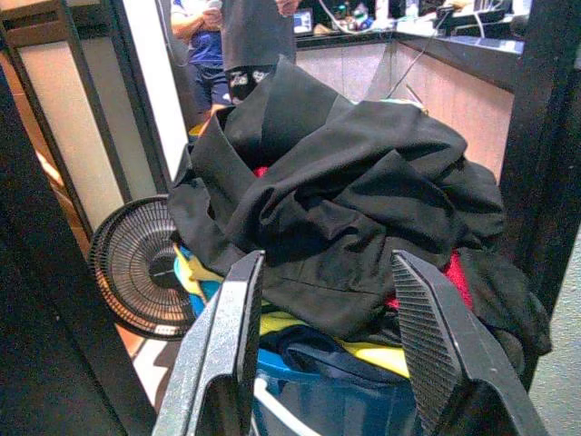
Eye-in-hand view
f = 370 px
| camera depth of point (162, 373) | 106 cm |
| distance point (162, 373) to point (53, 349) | 51 cm |
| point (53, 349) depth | 61 cm |
